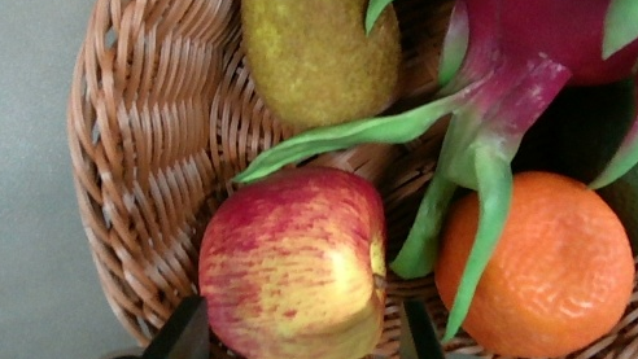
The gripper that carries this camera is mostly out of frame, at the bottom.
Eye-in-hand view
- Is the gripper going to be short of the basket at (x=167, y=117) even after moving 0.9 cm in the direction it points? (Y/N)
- Y
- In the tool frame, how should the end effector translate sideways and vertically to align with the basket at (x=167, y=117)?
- Shift 4.9 cm to the left and 7.3 cm up.
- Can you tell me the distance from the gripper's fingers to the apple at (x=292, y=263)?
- About 3.1 cm.
